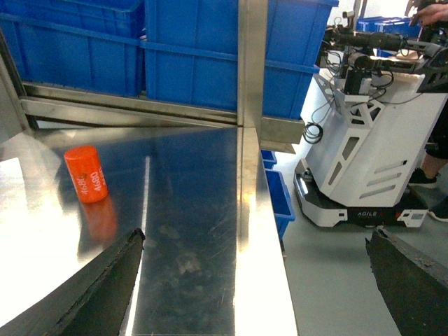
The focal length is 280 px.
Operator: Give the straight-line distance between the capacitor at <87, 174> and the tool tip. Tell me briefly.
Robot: roughly 0.405m
